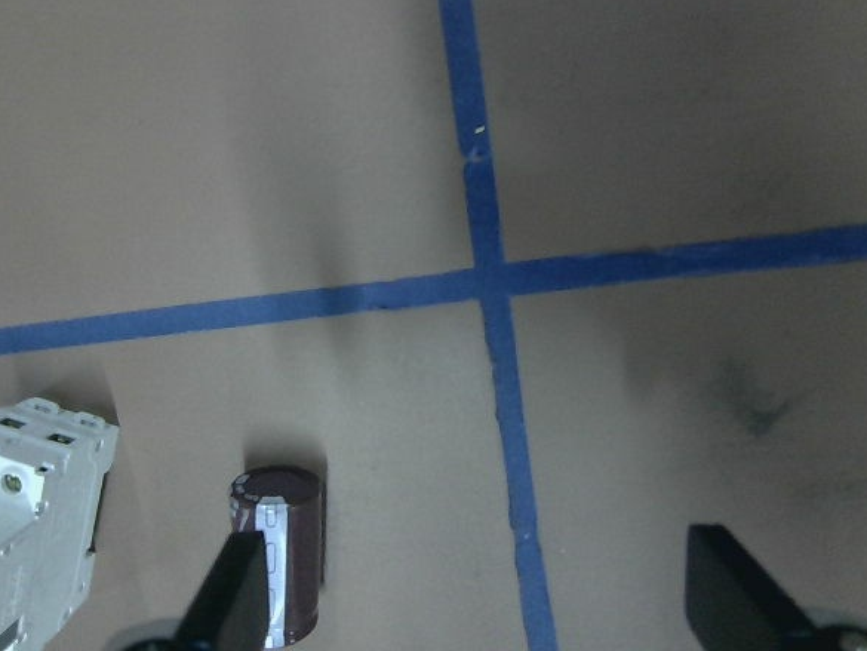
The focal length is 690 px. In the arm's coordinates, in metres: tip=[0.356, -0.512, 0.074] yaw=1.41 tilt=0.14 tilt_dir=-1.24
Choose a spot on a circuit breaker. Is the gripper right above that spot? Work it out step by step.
Circuit breaker: at (14, 518)
Spot straight below the gripper: (481, 429)
Error right in the image ~ -0.139 m
Error up in the image ~ -0.016 m
Image right, in the arm's axes = (cos(yaw), sin(yaw)) = (cos(1.41), sin(1.41)) = (0.160, 0.987)
Image up, in the arm's axes = (-sin(yaw), cos(yaw)) = (-0.987, 0.160)
Move = error right * image right + error up * image up = -0.139 * (0.160, 0.987) + (-0.016) * (-0.987, 0.160) = (-0.006, -0.140) m
New position = tip + move = (0.356, -0.512) + (-0.006, -0.140) = (0.350, -0.652) m
Length of the move = sqrt((-0.006)**2 + (-0.140)**2) = 0.140 m
Lined up (within 0.02 m)? 0.140 >= 0.02, so no
